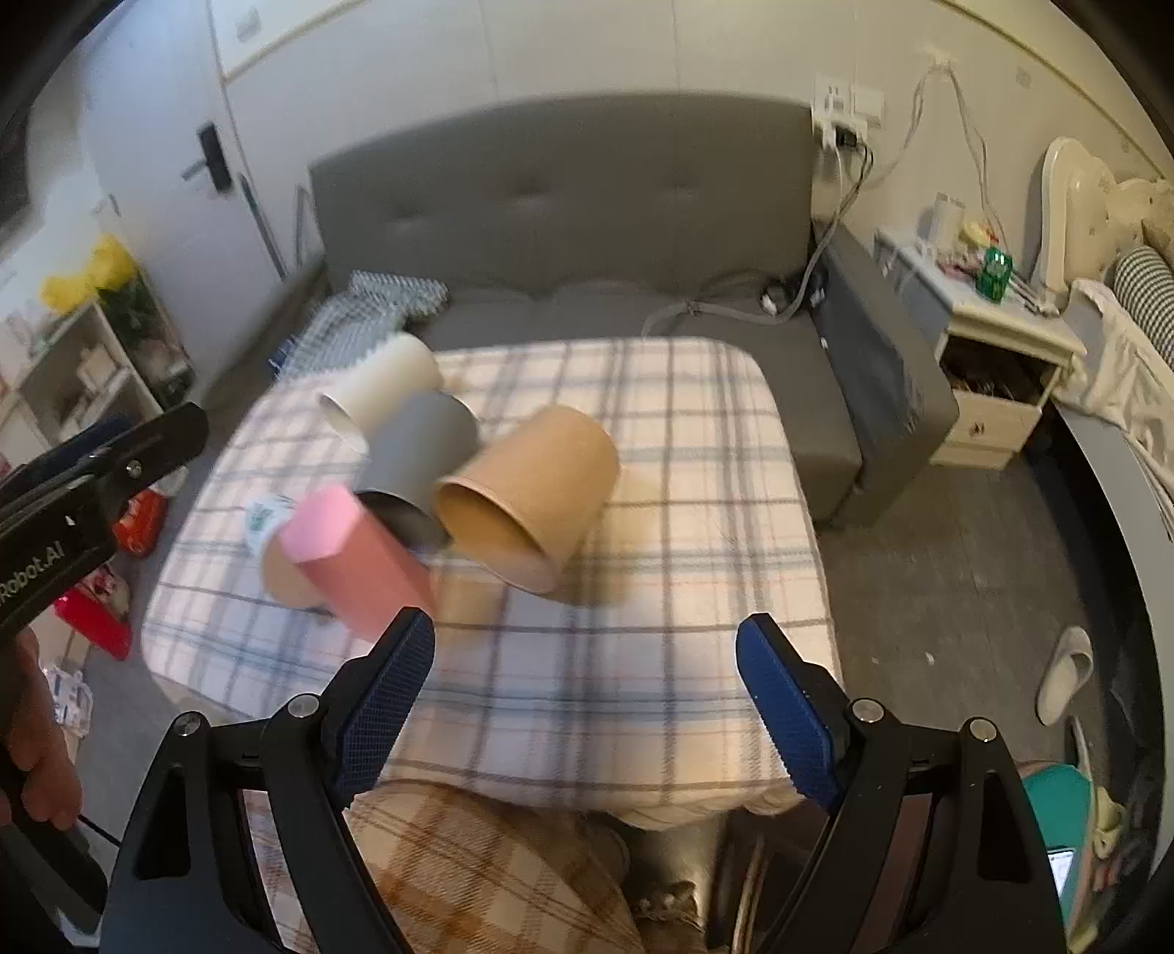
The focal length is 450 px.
1. width of the brown cup @ [519, 508]? Measure in inches.
3.0 in
2. The brown cup @ [519, 508] and the grey cup @ [430, 435]: which of them is farther from the lens?
the grey cup
3. In this picture, how far from the camera is the white cup @ [360, 402]? Measure in inches.
13.2 in
4. Now find how far the grey cup @ [430, 435] is from the plaid table cloth @ [596, 693]. Measure in inches.
7.6 in
5. Next: overall length of the brown cup @ [519, 508]. Measure in inches.
4.6 in
